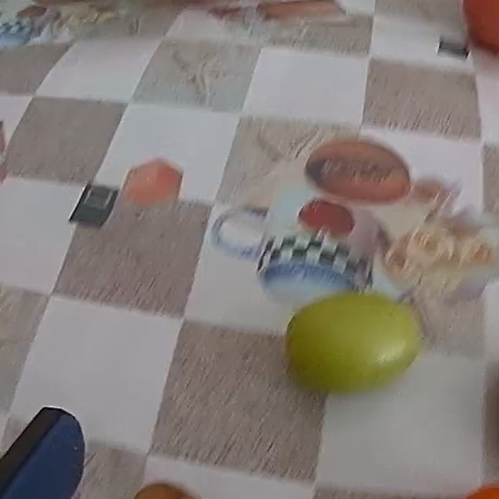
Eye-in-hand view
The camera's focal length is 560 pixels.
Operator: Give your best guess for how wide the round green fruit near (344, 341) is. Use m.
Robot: 0.051
